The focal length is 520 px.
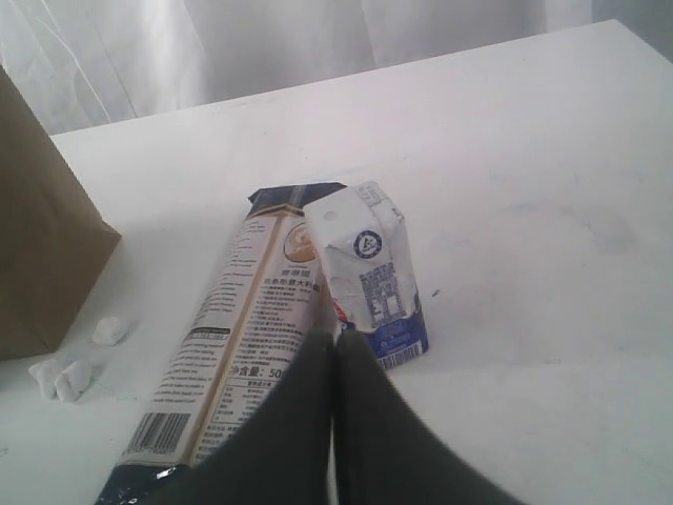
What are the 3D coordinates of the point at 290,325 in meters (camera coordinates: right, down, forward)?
(-0.028, 0.060, 0.326)

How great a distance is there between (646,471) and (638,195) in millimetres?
216

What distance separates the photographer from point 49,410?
1.147 feet

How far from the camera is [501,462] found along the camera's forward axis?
252 mm

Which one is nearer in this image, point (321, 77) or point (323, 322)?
point (323, 322)

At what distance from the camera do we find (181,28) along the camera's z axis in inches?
30.34

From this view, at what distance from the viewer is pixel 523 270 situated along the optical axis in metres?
0.349

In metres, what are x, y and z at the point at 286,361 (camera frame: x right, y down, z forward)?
(-0.029, 0.077, 0.306)

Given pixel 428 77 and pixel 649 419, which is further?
pixel 428 77

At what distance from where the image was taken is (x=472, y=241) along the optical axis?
0.383 m

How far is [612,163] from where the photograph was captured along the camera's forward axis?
41.8 centimetres

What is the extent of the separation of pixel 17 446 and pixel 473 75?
56.3 centimetres

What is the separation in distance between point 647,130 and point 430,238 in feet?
0.706

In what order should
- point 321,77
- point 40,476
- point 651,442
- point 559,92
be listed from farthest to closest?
point 321,77, point 559,92, point 40,476, point 651,442

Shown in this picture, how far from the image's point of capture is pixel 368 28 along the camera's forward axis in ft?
2.436

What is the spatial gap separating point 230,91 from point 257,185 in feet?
1.157

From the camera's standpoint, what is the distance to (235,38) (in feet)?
2.527
